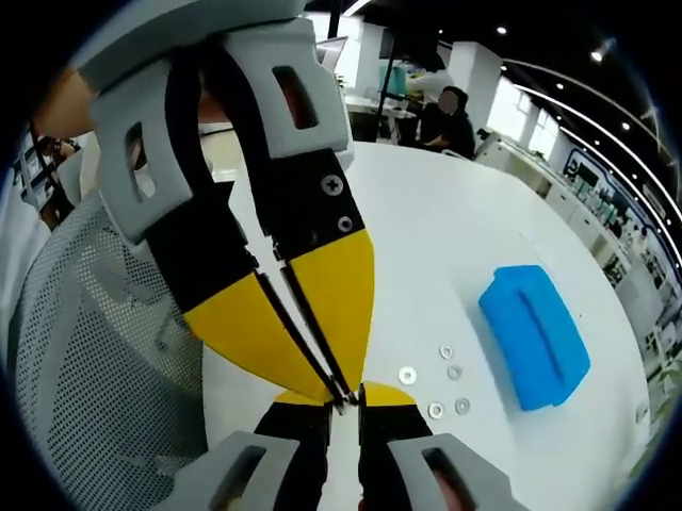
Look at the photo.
Tell me the distance from the viewpoint to the surface at (x=435, y=196).
41.2 centimeters.
Identify the one closer to the camera: the surface at (x=282, y=363) or the surface at (x=458, y=373).
It's the surface at (x=282, y=363).
Tell me if the surface at (x=409, y=158) is nearer to the camera than 40 centimeters. (Y/N)
N
In this picture, how far from the camera is the surface at (x=373, y=369)?
Estimated at 17.8 centimeters.
Tell me how far into the scene the surface at (x=469, y=203) sits, measured from the camera.
About 42.4 centimeters.
Would you say the surface at (x=471, y=281) sits under 43 centimeters away from the camera? (Y/N)
Y
So how far is the surface at (x=435, y=196) from the surface at (x=469, y=203)?
Close to 9.1 centimeters.
Estimate the true distance between the surface at (x=282, y=363) and the surface at (x=471, y=281).
Roughly 27.4 centimeters in a straight line.
